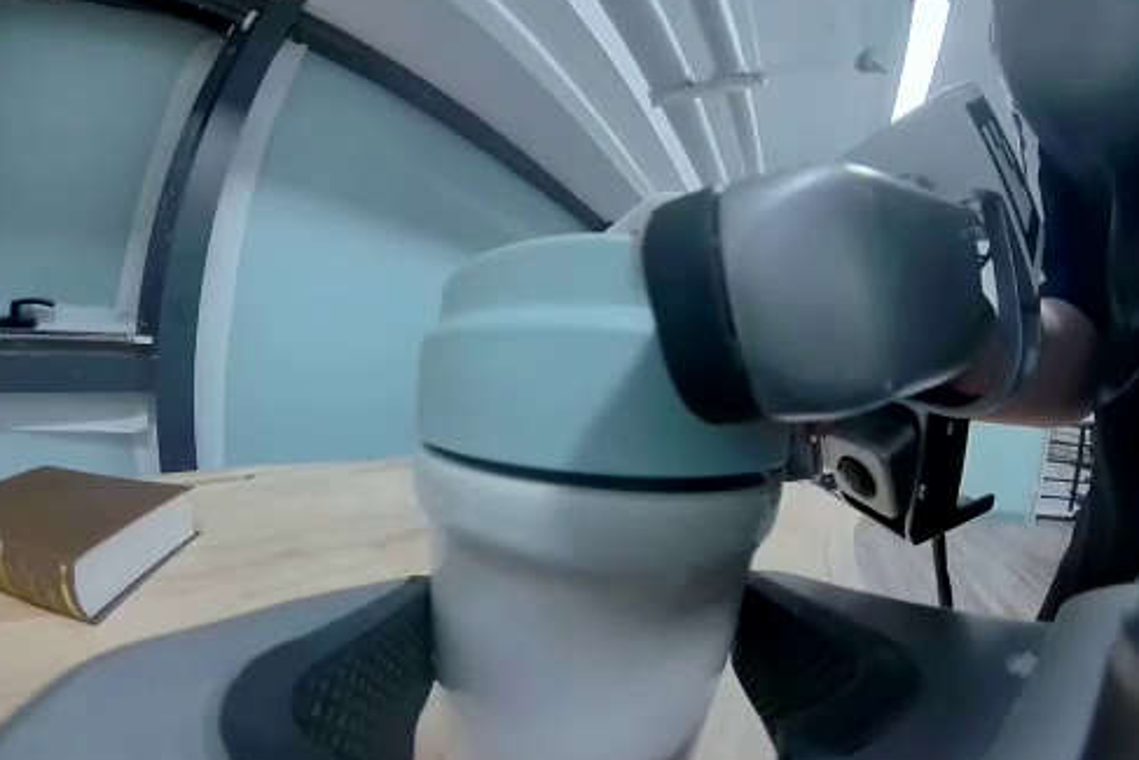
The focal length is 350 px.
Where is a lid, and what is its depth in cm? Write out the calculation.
Pixel: (539, 372)
Opposite edges: (603, 235), (603, 473)
Size in pixels = 473 − 235 = 238 px
True size ≈ 3.4 cm
Distance from the camera = focal length × true size ÷ size in pixels = 350 × 3.4 ÷ 238 = 5.0 cm
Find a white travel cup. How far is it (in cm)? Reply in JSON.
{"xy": [602, 522], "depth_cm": 4.7}
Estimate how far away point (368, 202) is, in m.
0.815
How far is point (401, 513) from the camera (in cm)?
37.5
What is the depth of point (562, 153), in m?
1.203
